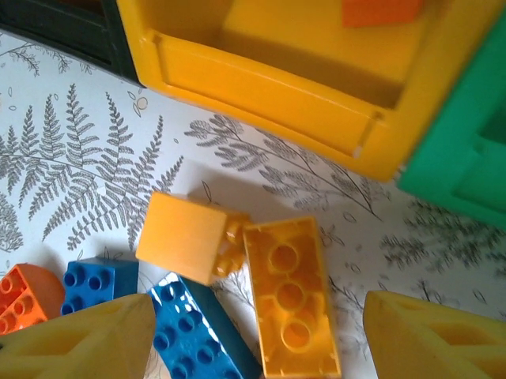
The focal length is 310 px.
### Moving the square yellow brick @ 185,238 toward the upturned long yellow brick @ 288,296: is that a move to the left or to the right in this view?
right

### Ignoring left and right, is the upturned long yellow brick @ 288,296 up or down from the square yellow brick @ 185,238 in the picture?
down

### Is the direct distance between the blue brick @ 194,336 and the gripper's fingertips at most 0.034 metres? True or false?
false

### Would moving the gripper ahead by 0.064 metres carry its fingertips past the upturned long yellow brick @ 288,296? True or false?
true

